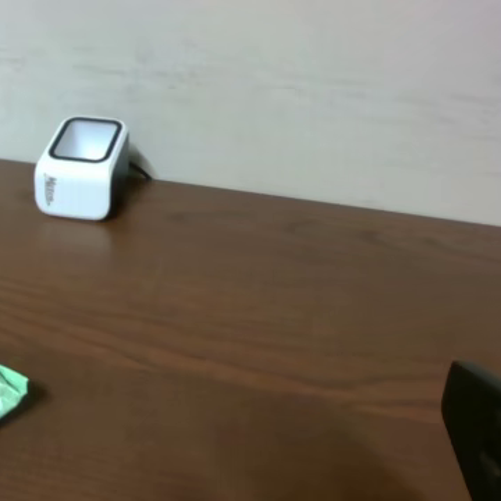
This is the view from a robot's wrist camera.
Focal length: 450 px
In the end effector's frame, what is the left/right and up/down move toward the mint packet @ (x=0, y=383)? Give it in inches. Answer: 4.9 inches to the left, 4.7 inches down.
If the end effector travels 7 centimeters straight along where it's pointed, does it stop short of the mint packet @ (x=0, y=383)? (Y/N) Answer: Y.
